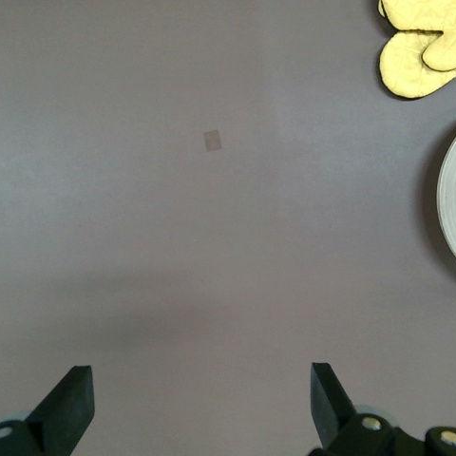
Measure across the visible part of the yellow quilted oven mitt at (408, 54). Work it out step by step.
Actual size ≈ 10.2 cm
Edges: (393, 36), (438, 88)
Size in pixels = √((438 − 393)² + (88 − 36)²) = 69 px
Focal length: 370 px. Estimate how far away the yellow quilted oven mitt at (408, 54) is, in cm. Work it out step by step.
Depth = focal length × actual size / size in pixels = 370 × 10.2 / 69 = 54.7 cm
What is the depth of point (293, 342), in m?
0.593
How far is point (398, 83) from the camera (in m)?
0.538
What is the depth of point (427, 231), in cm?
56.9
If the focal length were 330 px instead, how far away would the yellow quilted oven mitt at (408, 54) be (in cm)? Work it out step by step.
Depth = focal length × actual size / size in pixels = 330 × 10.2 / 69 = 48.8 cm
